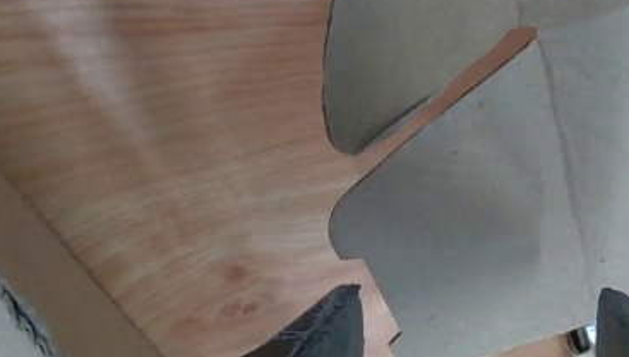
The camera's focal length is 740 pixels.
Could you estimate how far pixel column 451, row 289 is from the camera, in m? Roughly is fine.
It's 0.15 m away.
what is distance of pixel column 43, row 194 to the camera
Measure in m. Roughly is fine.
The depth is 0.19 m.
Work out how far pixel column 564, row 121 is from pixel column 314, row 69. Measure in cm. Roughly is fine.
8 cm or so.
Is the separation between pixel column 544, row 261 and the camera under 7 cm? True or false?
false
